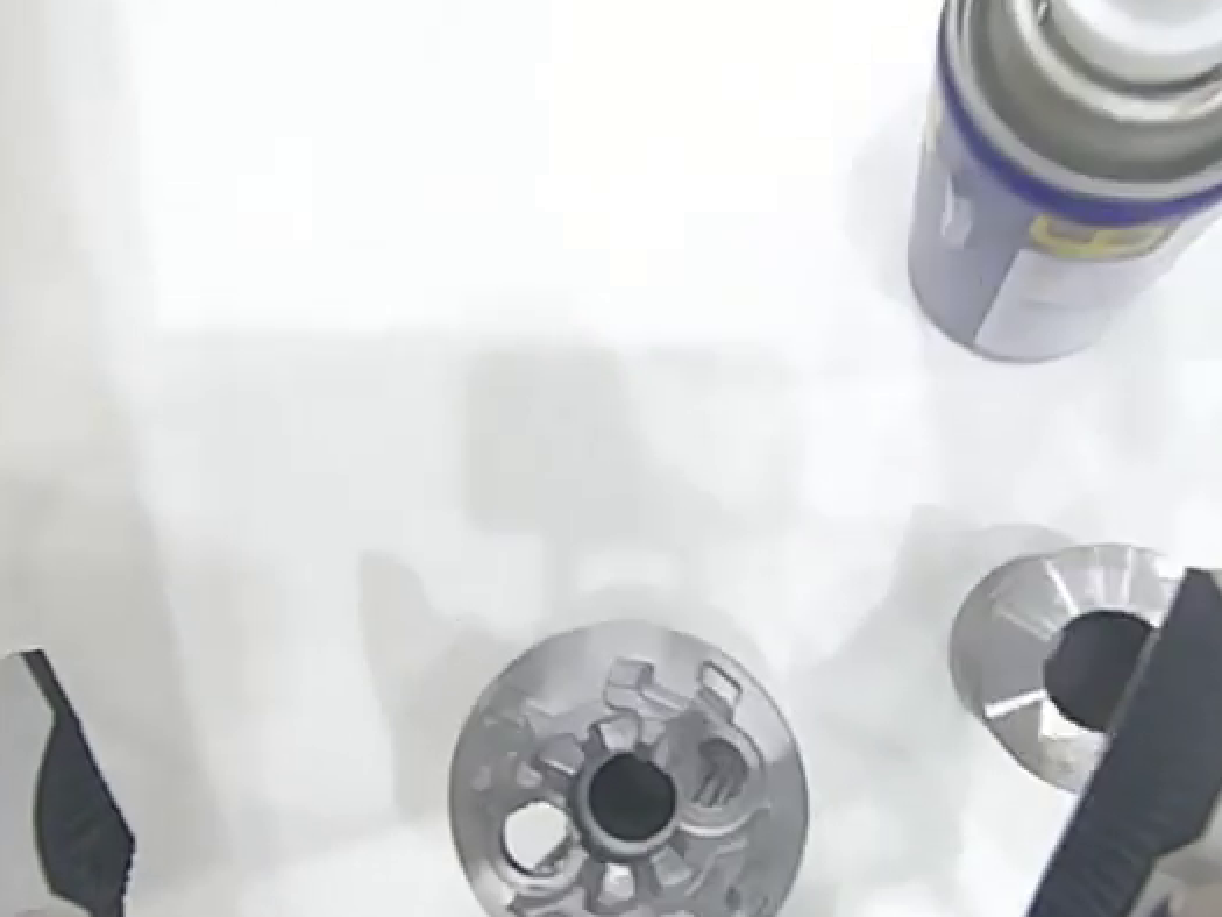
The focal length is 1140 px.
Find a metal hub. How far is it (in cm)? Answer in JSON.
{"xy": [627, 780], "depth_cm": 17.4}
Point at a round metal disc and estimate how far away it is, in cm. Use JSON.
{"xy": [1050, 636], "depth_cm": 17.1}
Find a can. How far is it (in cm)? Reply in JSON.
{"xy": [1113, 89], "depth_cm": 12.0}
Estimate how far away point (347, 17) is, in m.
0.239
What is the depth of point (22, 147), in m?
0.256
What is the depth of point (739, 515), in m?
0.227
